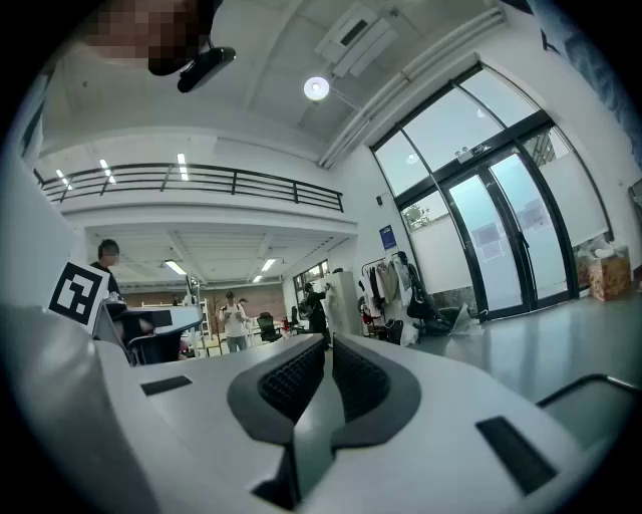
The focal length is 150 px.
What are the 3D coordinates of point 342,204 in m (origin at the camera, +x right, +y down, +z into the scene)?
(0.495, -1.565, 4.180)

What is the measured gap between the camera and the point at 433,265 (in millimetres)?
2580

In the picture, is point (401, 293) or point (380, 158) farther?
point (380, 158)

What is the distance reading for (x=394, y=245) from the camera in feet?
9.612

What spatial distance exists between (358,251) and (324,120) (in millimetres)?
3996

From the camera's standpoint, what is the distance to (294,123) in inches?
138.54

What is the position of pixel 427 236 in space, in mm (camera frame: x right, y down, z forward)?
(2028, -447, 2655)

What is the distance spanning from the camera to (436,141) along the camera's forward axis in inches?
87.86

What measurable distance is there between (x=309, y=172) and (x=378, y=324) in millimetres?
4309

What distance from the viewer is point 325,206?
373.2 cm

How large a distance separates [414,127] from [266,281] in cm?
768.0

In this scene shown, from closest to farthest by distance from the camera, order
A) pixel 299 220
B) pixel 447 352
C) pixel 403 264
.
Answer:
1. pixel 447 352
2. pixel 403 264
3. pixel 299 220

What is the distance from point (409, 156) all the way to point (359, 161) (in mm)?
1333

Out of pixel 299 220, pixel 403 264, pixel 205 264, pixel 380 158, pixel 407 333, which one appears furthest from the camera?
pixel 205 264

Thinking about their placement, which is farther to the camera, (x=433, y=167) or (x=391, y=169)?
(x=391, y=169)

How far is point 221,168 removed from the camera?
2415mm

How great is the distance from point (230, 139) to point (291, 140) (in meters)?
1.672

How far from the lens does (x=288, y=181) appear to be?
3.282 meters

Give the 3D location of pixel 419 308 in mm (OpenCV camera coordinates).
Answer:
(1569, 826, 2218)

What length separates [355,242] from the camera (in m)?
3.821

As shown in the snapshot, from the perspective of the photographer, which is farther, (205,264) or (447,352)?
(205,264)

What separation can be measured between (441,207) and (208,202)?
158.87 inches

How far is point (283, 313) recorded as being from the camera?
6.836m
